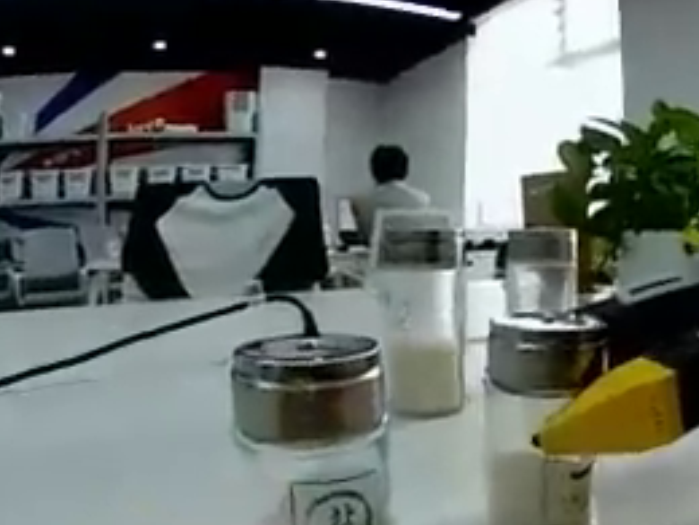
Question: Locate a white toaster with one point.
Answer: I can't find the white toaster in this picture.

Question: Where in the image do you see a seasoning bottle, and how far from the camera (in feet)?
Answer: column 541, row 464, 0.6 feet

